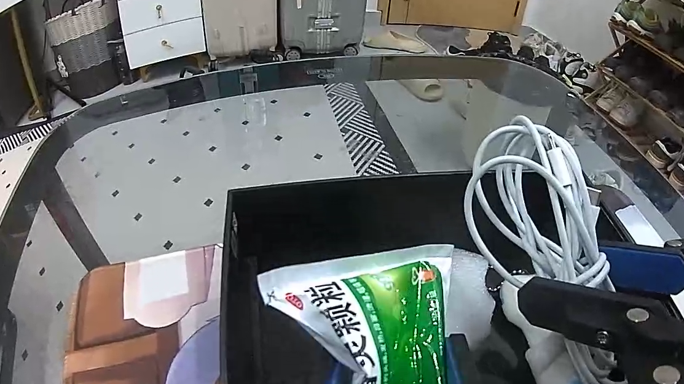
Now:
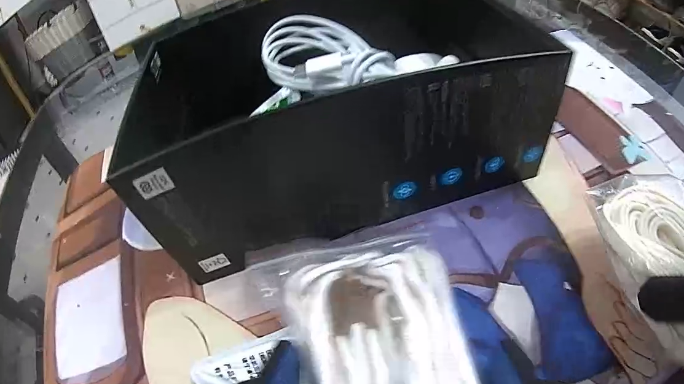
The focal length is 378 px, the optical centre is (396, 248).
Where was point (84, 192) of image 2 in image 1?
[100, 327]
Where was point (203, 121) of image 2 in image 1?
hidden
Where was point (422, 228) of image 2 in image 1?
out of view
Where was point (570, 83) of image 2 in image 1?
hidden
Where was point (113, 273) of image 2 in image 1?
out of view
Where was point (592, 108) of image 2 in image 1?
hidden
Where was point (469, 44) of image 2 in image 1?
hidden
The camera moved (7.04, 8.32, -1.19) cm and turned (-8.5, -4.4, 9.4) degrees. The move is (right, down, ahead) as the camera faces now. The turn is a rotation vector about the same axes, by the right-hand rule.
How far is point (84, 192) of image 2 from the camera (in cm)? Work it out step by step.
Match in image 1: (100, 327)
Lens distortion: too large to triangulate
Estimated depth ≈ 19.5 cm
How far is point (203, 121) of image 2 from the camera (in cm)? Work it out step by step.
Match in image 1: hidden, so can't triangulate
Estimated depth ≈ 20.6 cm
